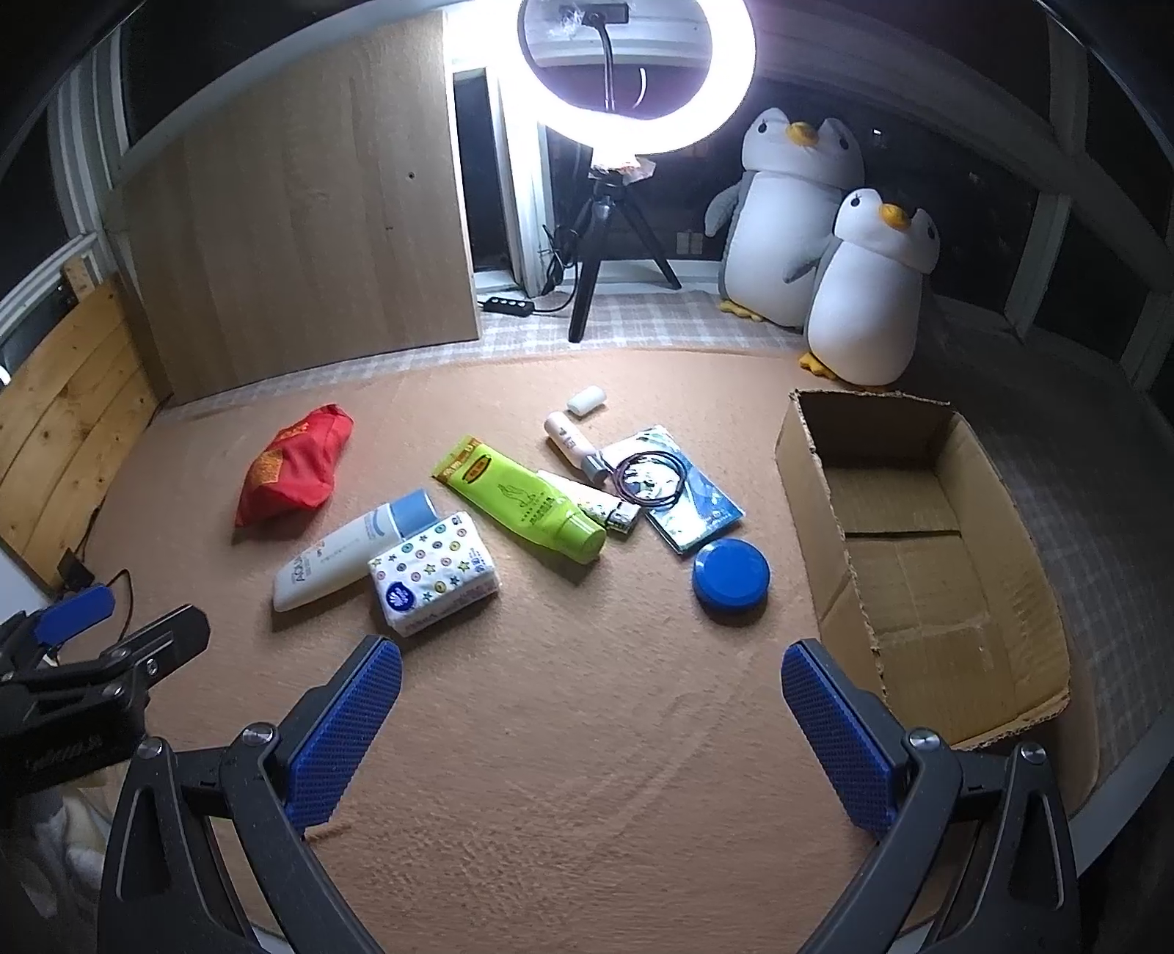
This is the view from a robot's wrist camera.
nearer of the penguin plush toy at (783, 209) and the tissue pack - the tissue pack
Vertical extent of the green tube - 2.7cm
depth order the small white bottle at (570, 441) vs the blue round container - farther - the small white bottle
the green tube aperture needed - 4.2cm
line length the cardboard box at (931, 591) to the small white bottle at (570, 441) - 30.1cm
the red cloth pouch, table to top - 4.9cm
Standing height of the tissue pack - 3.0cm
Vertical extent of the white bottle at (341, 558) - 3.0cm
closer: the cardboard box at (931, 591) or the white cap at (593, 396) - the cardboard box
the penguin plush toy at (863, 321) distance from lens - 34.1cm
